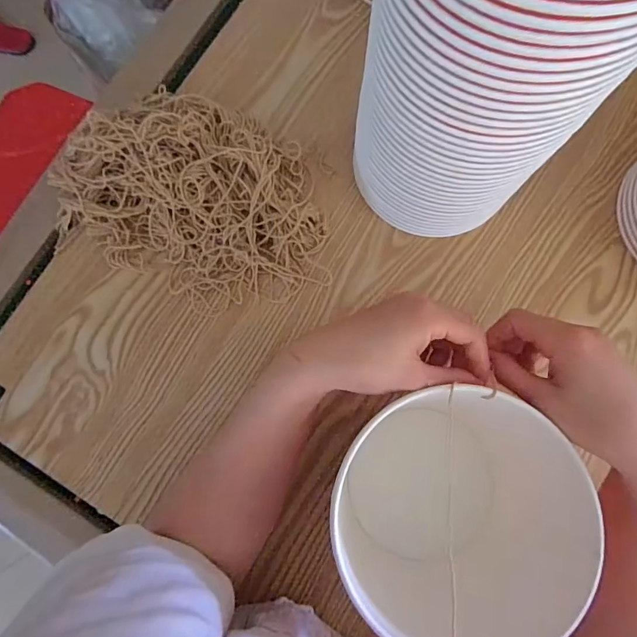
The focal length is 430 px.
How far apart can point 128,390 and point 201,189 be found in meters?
0.204

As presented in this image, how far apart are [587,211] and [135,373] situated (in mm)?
478

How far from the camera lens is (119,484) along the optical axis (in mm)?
406

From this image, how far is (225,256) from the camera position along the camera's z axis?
41.8 centimetres

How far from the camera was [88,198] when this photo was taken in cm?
41.5

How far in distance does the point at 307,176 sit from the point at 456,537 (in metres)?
0.367

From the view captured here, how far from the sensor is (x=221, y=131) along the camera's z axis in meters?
0.416

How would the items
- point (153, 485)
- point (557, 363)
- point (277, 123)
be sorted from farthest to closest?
point (277, 123) → point (153, 485) → point (557, 363)

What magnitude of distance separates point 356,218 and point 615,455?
0.294 meters

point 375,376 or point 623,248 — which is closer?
point 375,376

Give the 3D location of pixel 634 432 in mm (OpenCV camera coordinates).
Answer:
(187, 67, 257)

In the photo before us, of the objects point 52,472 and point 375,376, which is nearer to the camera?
point 375,376

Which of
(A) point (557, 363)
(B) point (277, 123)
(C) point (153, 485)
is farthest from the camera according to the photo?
(B) point (277, 123)

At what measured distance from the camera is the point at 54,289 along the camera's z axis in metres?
0.433

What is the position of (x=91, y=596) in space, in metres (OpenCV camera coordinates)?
(-0.117, 0.143, 0.223)

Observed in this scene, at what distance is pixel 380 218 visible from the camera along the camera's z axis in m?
0.440

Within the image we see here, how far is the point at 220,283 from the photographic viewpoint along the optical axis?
422 millimetres

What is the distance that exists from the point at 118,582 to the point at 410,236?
363mm

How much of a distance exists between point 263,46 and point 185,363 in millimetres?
352

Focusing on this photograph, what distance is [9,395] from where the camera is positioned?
42.2 cm

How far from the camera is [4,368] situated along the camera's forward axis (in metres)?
0.424

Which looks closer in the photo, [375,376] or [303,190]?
[375,376]

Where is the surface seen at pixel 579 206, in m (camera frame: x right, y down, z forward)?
(0.264, -0.113, 0.440)
